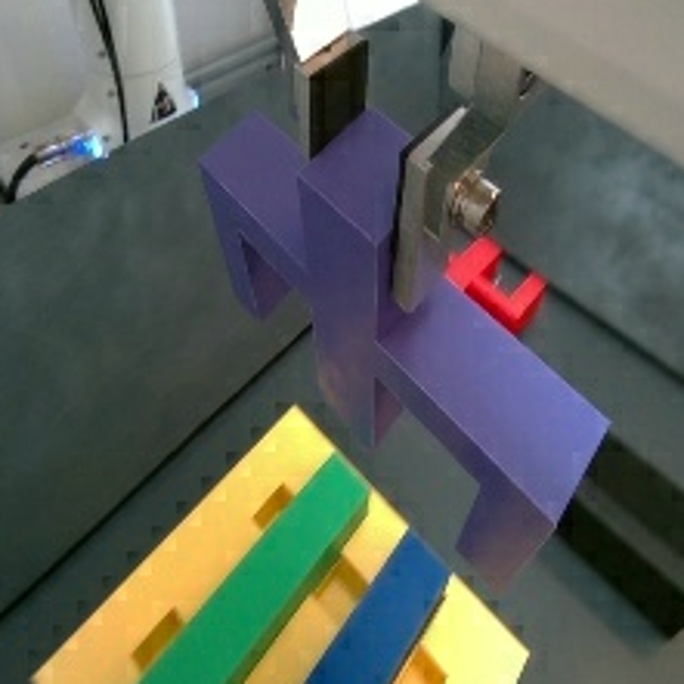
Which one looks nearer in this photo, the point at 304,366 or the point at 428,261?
the point at 428,261

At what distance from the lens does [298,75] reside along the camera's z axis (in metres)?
0.123

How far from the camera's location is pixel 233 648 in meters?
0.295

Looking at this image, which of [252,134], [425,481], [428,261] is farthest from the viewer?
[425,481]

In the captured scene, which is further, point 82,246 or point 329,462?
point 82,246

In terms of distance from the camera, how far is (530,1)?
62 millimetres

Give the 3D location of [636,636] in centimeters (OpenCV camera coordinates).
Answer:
(23.8, 17.9, 39.3)

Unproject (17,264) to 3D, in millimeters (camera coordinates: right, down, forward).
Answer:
(-258, -46, 379)

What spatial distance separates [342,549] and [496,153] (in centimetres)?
46.9

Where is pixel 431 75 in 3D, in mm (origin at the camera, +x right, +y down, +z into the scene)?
(127, -282, 678)

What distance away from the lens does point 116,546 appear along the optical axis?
15.99 inches

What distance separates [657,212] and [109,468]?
616 mm

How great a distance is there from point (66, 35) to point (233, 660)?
0.798 metres

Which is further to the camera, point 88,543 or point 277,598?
point 88,543

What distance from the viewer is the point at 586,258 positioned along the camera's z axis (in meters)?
0.590

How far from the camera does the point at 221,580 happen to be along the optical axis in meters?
0.342

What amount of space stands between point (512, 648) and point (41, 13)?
88.1cm

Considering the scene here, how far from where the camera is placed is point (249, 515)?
0.370 metres

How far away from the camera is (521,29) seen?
6.4 centimetres

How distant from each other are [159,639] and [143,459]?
0.136 metres

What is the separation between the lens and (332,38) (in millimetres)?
128

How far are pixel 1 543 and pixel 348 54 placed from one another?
393 millimetres

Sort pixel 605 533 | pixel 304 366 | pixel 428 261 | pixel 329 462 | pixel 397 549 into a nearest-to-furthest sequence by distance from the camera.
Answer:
pixel 428 261, pixel 397 549, pixel 329 462, pixel 605 533, pixel 304 366
